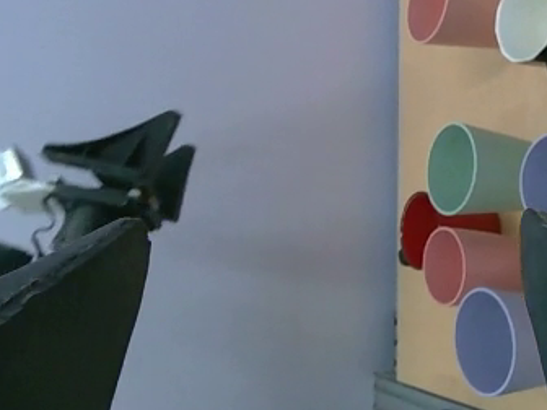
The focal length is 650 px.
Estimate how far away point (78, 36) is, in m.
0.853
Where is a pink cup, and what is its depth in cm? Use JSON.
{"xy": [451, 10], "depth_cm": 64.5}
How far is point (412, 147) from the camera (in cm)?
94.1
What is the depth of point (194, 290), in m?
0.862
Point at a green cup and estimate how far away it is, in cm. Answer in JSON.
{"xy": [472, 163], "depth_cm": 62.2}
